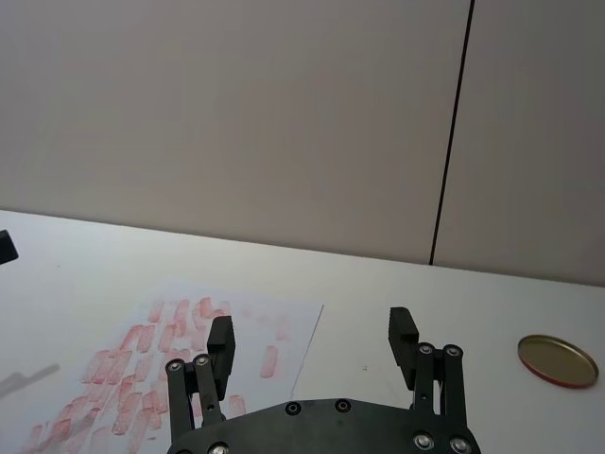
I want to know how far the point at [191, 44] is from the camera. Give it in mm. A rough figure will do. Digits only.
Answer: 483
I want to know how far the point at [132, 89] is from the camera. Give it in mm. A rough figure will do. Digits only.
Answer: 533
I want to know how far the point at [114, 242] is from the camera. Give it in mm. A rough figure will do. Digits only.
Answer: 576
I want to know how far the point at [155, 311] is from the camera. Give it in mm. A rough figure will do. Digits only.
Answer: 432
